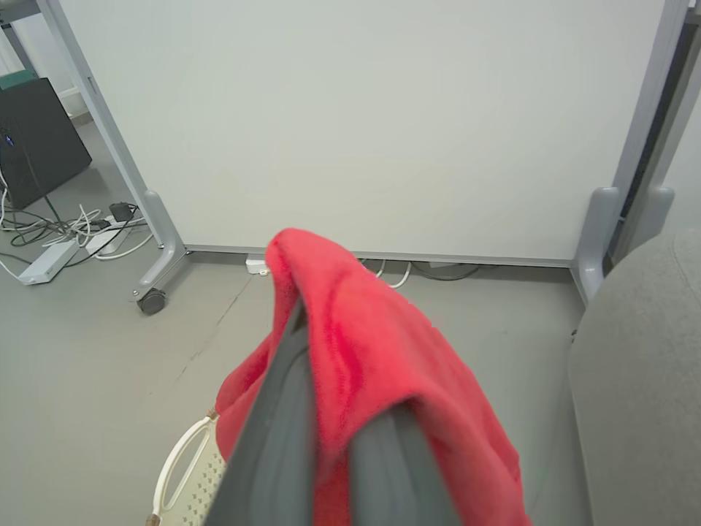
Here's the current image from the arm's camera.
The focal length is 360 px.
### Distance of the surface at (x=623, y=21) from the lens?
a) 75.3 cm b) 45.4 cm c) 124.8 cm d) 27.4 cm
b) 45.4 cm

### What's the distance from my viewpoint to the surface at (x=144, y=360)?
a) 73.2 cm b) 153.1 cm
a) 73.2 cm

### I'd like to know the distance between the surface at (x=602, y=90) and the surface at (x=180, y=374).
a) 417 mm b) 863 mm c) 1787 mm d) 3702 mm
b) 863 mm

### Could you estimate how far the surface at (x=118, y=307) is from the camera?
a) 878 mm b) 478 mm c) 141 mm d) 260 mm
a) 878 mm

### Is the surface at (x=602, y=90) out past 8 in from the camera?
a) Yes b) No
a) Yes

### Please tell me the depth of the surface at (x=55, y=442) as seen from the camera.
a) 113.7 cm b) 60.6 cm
b) 60.6 cm

